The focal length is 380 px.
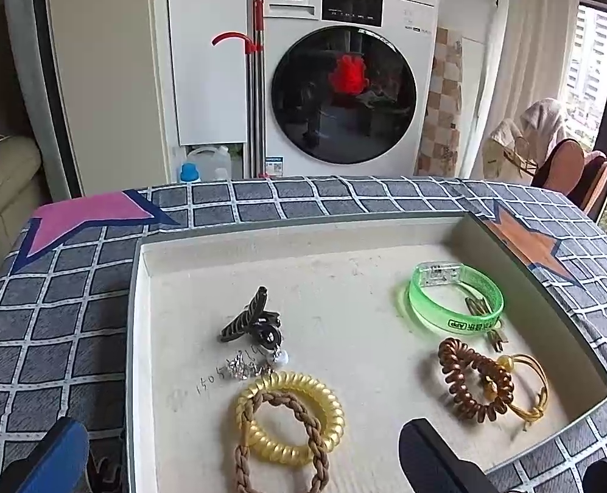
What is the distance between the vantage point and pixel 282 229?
11.28 inches

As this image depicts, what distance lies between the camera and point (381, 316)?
25.6 centimetres

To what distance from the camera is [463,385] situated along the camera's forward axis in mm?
196

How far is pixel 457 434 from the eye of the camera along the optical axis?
0.183m

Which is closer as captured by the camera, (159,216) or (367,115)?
(159,216)

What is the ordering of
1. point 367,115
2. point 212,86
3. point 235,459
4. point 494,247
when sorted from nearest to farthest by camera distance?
point 235,459, point 494,247, point 212,86, point 367,115

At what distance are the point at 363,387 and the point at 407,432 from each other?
112mm

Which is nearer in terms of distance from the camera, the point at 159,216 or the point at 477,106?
the point at 159,216

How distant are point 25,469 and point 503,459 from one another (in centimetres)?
22.6

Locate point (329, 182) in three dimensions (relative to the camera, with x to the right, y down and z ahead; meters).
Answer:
(0.029, -0.072, 0.417)

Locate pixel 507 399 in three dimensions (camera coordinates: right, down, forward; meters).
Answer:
(0.122, 0.081, 0.183)

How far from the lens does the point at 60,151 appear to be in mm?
859

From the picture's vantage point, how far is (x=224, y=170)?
1.258 metres

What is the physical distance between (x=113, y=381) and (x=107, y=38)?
86.6 centimetres

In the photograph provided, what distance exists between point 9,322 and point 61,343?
0.060 meters

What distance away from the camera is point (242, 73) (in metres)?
1.138

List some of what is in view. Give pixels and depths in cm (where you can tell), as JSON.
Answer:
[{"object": "shallow grey-green tray", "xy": [134, 383], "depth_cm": 16.7}, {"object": "yellow spiral hair tie", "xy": [290, 420]}, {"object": "brown spiral tie", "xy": [478, 386]}, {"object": "braided brown tie", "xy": [280, 459]}, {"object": "yellow cord tie", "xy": [528, 390]}, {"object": "green bracelet", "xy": [456, 299]}]

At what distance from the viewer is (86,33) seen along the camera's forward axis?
2.280 feet
